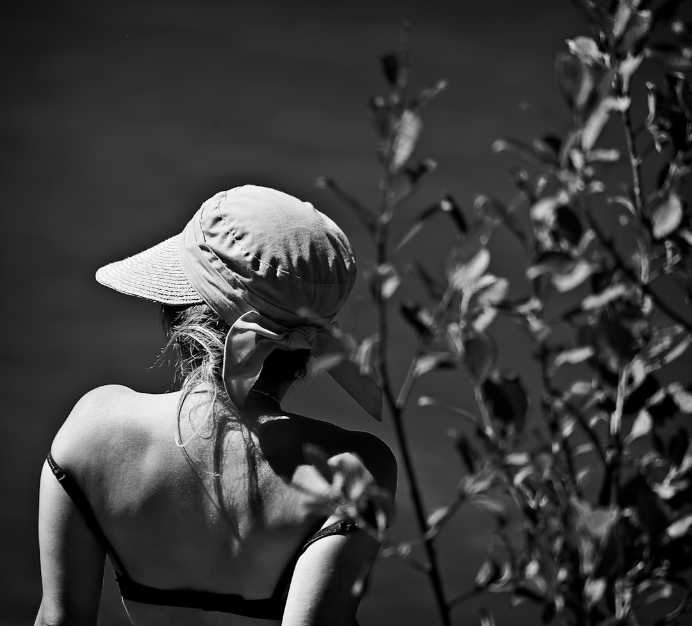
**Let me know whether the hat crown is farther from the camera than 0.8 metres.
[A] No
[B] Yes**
[B]

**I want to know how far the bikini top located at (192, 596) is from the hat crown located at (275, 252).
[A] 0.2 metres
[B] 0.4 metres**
[B]

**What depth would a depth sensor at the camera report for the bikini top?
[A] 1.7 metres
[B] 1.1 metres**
[A]

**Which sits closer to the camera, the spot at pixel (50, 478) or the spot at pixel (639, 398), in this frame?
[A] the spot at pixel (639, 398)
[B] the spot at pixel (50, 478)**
[A]

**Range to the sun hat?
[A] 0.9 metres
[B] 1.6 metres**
[B]

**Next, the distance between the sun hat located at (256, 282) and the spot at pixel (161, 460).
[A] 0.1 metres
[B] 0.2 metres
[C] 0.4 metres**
[B]

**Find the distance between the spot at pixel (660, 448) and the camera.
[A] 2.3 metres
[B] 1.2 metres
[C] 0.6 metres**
[B]

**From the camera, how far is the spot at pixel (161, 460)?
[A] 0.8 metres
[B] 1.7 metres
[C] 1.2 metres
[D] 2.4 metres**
[B]

